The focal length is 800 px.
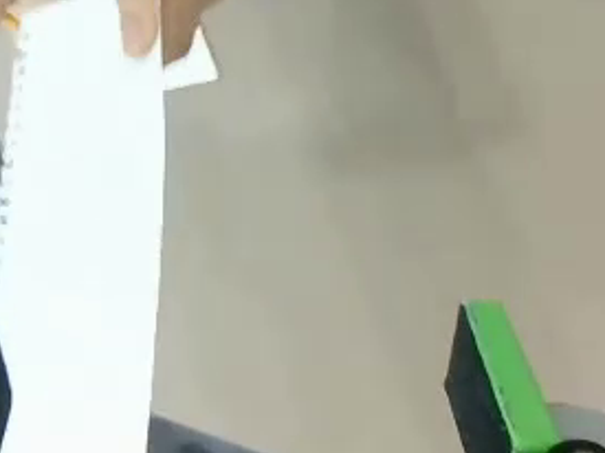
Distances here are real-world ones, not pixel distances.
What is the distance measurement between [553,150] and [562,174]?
0.013m

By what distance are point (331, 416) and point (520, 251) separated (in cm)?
26.9

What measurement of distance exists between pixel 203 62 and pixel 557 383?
296mm

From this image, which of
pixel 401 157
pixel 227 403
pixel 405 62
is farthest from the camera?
pixel 227 403

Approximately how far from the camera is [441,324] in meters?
0.474

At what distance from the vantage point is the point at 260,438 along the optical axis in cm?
72.4

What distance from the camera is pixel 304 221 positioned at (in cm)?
51.7

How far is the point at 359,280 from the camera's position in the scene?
0.507 metres

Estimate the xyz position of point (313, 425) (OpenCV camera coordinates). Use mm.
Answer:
(9, 164, 643)

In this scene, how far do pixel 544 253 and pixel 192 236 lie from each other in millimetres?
312

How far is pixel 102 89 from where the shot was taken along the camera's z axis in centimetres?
30.9

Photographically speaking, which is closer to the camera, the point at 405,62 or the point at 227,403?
the point at 405,62

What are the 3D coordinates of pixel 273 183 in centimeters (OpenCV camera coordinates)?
(-1.9, -2.8, 52.0)

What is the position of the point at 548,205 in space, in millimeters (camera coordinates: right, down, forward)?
(120, -9, 377)

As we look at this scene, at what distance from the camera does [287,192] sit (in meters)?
0.515

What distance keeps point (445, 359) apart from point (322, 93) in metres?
0.181

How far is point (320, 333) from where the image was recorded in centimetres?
56.8

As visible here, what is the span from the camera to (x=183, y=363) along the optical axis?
75.6 cm

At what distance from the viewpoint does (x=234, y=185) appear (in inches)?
21.79

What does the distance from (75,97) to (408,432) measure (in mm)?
354

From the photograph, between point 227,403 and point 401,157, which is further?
point 227,403

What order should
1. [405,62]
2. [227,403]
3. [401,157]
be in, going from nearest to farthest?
[405,62]
[401,157]
[227,403]
